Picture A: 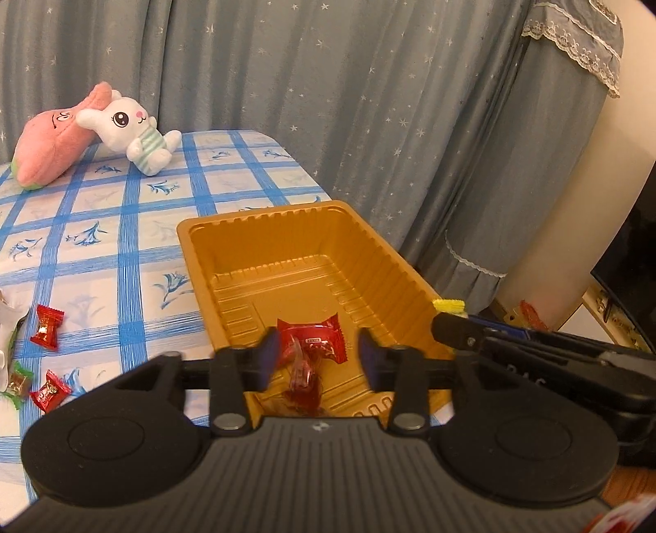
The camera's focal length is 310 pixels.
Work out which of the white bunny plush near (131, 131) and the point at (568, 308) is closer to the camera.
The white bunny plush near (131, 131)
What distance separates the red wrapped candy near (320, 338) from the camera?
About 26.2 centimeters
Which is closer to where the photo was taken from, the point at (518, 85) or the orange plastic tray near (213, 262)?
The orange plastic tray near (213, 262)
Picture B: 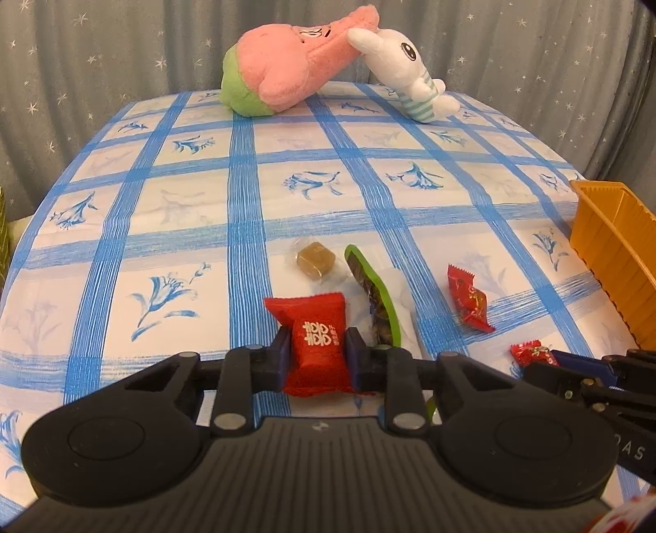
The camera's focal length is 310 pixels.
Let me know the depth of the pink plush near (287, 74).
About 30.2 centimeters
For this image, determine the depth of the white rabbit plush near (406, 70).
About 33.0 centimeters
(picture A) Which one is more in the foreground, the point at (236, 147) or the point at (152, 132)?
The point at (152, 132)
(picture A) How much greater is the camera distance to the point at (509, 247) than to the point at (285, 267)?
About 73.2 centimeters
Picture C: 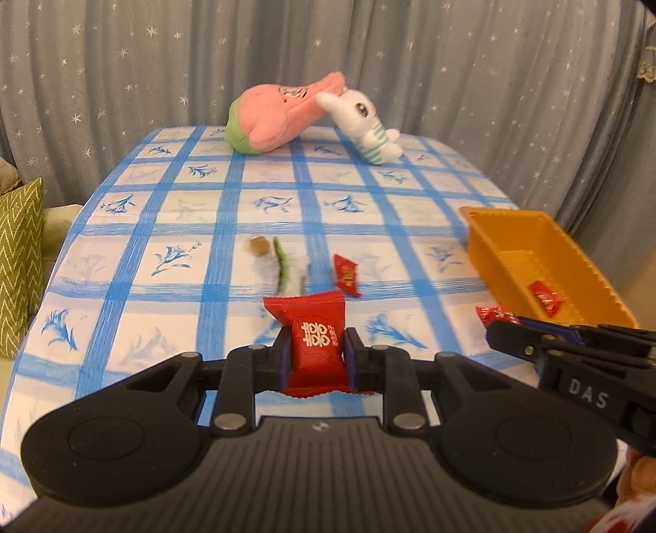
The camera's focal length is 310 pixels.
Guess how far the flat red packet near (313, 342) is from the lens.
About 13.5 centimeters
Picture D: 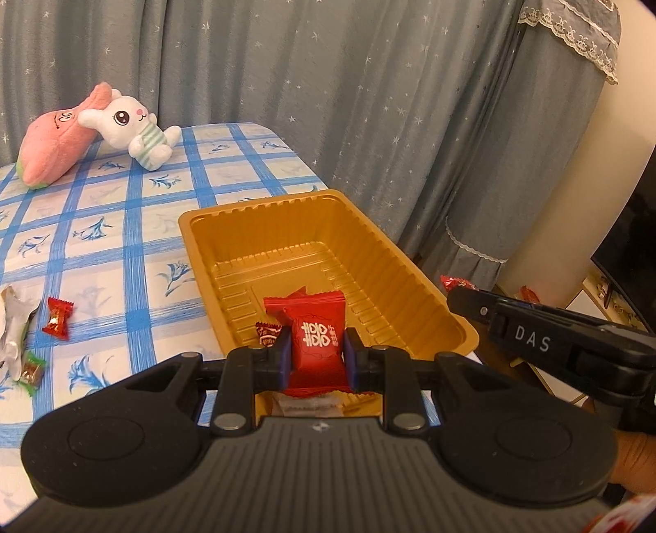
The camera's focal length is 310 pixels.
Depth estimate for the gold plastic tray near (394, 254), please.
About 32.6 centimeters
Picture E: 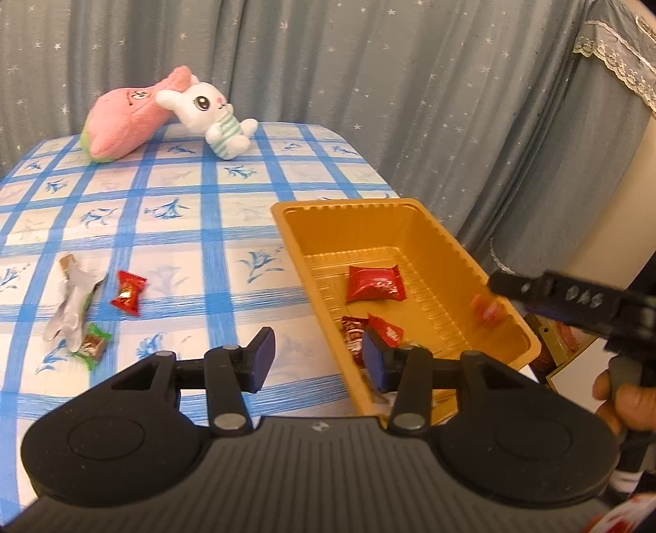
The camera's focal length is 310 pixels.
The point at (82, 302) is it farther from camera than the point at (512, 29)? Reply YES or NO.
NO
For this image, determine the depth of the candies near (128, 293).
About 25.9 centimeters
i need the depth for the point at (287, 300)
About 32.1 centimeters
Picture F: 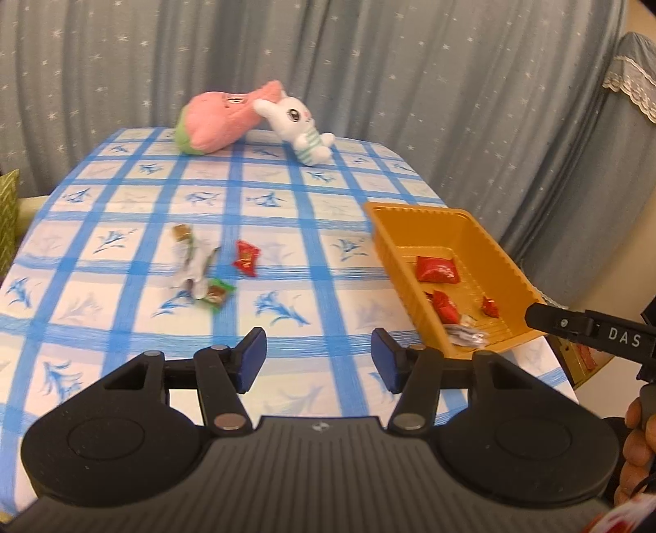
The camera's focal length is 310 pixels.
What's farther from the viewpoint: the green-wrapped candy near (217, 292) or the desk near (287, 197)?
The desk
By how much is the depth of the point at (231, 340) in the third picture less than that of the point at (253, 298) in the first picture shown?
5.6 centimeters
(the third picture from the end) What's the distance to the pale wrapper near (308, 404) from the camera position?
About 18.2 centimeters
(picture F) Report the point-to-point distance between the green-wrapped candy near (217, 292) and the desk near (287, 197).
About 24.6 centimeters
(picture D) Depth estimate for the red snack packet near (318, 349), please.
About 13.3 centimeters
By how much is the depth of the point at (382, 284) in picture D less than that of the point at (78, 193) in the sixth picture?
7.0 centimeters
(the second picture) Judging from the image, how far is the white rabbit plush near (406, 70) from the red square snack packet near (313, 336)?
About 35.8 centimeters
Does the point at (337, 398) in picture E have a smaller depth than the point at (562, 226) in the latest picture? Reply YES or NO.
YES
